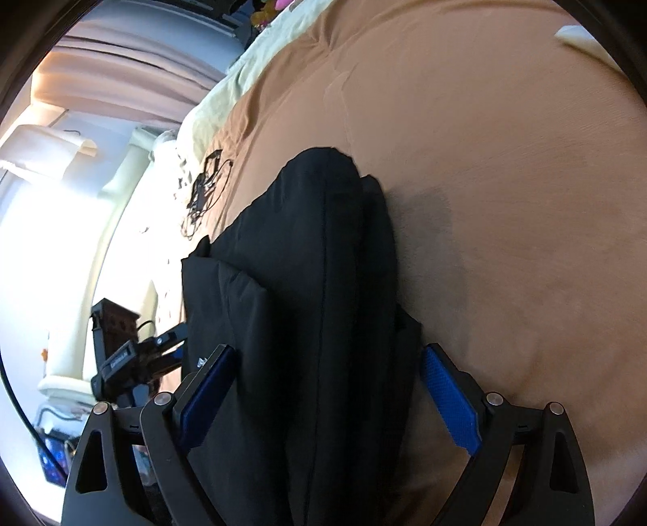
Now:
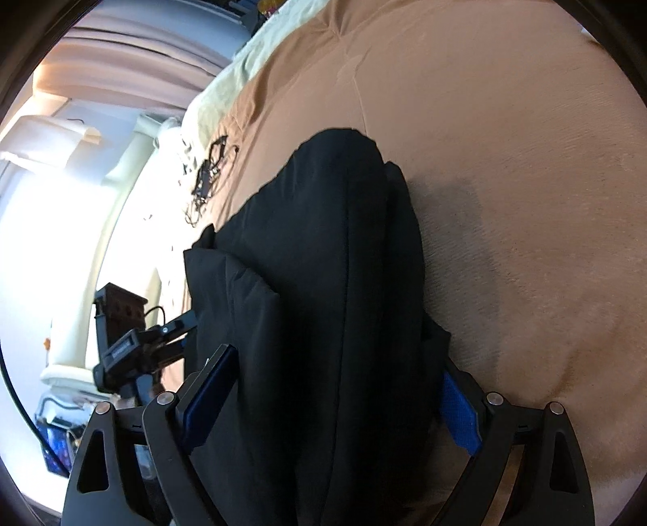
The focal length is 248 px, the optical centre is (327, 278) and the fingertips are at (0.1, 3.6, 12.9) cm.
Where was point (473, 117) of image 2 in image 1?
[448, 129]
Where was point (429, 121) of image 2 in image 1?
[407, 134]
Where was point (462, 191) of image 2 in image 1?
[435, 198]
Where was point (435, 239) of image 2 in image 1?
[410, 242]
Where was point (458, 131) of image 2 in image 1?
[433, 143]
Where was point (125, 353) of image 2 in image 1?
[122, 363]
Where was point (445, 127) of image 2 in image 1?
[421, 140]
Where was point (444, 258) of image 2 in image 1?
[418, 259]
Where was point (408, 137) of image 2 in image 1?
[388, 150]
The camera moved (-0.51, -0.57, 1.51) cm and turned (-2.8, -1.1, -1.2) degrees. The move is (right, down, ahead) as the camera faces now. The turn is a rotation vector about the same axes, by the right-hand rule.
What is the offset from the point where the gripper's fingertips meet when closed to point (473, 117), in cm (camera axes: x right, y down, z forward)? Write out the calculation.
In image 1: (448, 129)
Lens distortion: too large to triangulate
Estimated depth: about 10.9 cm
Right of the camera: about 9.0 cm
Down from the camera: about -9.8 cm
From the fingertips = (right, down, depth) - fingertips = (9.0, -9.8, 10.9) - (0.1, 3.6, 12.9) = (8.9, -13.4, -2.0) cm
Between the fingers? no
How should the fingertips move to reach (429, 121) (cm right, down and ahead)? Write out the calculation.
In image 1: (407, 134)
Lens distortion: too large to triangulate
Estimated depth: about 13.7 cm
Right of the camera: about 7.1 cm
Down from the camera: about -10.9 cm
From the fingertips = (right, down, depth) - fingertips = (7.1, -10.9, 13.7) - (0.1, 3.6, 12.9) = (7.0, -14.5, 0.8) cm
Between the fingers? no
